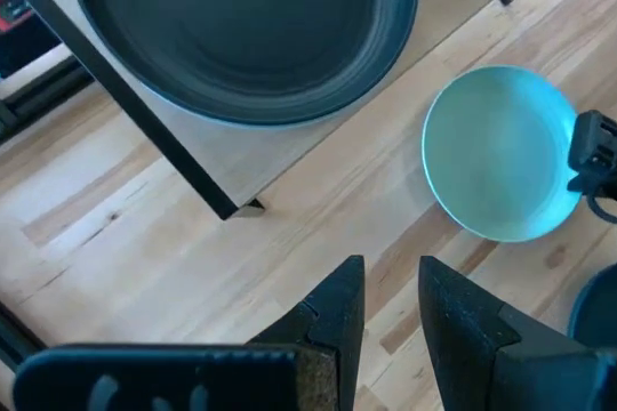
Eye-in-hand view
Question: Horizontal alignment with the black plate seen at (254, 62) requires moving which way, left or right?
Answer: It's left for the black plate seen at (254, 62).

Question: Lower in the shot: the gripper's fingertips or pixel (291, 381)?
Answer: Pixel (291, 381) is lower in the shot.

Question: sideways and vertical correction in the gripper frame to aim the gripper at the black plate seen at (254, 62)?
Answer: Move 3.0 inches to the left and 2.5 inches up.

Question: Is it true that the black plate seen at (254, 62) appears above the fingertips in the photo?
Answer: Yes.

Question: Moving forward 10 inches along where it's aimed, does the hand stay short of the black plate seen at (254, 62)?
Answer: No.

